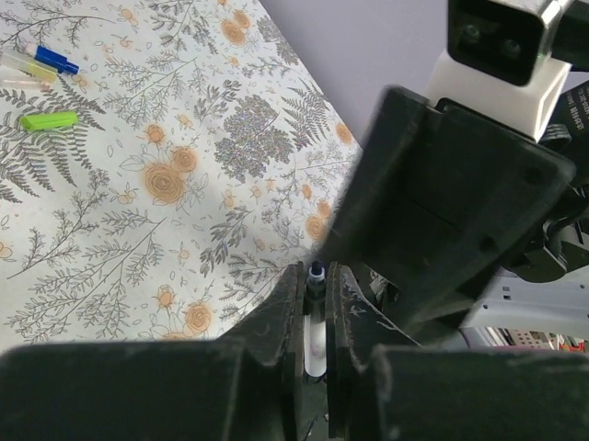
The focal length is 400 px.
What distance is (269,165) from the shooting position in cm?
53.4

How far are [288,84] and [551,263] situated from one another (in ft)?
1.561

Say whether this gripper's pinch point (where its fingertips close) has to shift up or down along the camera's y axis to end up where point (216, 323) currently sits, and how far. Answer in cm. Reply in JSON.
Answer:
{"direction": "down", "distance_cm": 8.4}

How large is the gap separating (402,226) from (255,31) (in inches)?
20.75

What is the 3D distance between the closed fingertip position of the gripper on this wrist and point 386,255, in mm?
54

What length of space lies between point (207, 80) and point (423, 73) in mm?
342

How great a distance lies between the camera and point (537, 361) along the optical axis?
3.2cm

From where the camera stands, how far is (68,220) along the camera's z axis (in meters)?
0.346

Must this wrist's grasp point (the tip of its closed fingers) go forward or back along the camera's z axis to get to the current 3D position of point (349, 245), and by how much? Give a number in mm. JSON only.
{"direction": "forward", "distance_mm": 34}

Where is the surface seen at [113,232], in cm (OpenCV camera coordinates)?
(-16.1, 1.1, 36.8)

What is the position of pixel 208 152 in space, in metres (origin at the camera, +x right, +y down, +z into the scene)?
(-0.099, -0.080, 0.472)

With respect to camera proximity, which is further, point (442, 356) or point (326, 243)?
point (326, 243)

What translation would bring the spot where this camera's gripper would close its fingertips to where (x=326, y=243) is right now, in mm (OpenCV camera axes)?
(5, -9, 33)

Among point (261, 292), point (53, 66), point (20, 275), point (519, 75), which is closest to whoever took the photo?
point (519, 75)

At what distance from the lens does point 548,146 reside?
0.697 ft

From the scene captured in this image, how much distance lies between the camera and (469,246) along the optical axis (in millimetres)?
160

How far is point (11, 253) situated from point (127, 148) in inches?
5.57

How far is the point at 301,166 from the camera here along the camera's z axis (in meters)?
0.580

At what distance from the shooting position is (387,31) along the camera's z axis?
0.611m

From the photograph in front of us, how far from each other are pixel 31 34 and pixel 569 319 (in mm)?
592

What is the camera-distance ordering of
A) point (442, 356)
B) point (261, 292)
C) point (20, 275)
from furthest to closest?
point (261, 292) > point (20, 275) > point (442, 356)

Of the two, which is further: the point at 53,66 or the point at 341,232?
the point at 53,66

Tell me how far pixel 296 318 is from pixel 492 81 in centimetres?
13.3

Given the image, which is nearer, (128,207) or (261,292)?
(128,207)

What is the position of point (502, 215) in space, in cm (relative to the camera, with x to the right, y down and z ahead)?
(8.5, -0.2, 15.4)

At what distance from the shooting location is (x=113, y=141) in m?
0.397

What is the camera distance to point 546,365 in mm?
31
